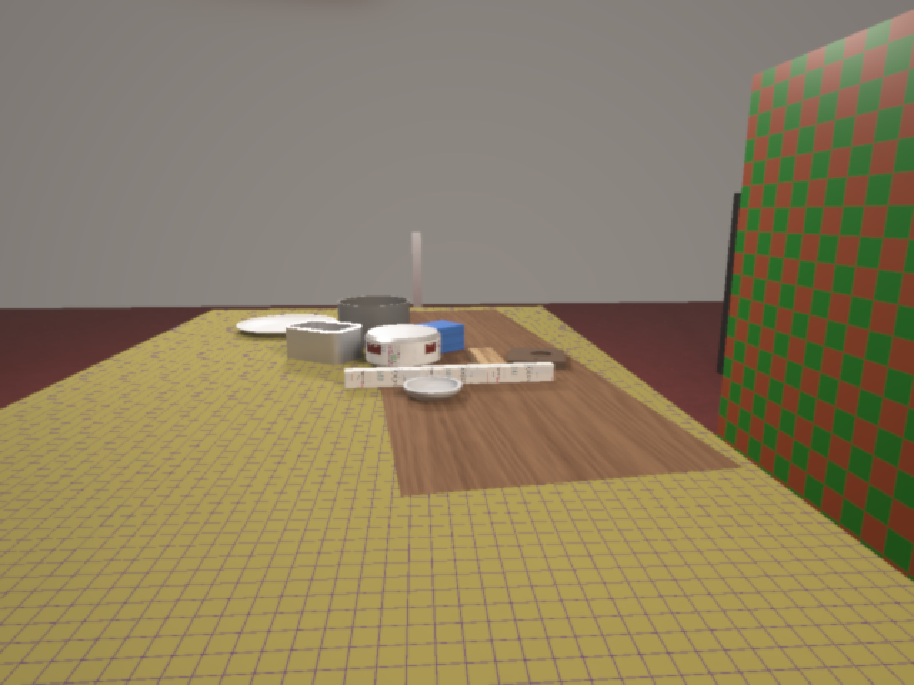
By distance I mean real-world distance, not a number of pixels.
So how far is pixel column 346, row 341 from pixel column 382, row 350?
0.054 m

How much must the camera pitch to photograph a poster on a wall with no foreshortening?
12 deg

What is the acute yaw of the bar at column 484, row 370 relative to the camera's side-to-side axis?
7 deg

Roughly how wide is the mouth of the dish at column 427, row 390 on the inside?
0.048 m

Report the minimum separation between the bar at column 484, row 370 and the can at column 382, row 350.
0.047 m

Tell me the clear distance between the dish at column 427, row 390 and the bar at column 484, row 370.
0.006 m

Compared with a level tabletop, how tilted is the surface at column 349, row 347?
90 deg

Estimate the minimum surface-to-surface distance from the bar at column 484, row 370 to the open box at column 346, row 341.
0.084 m

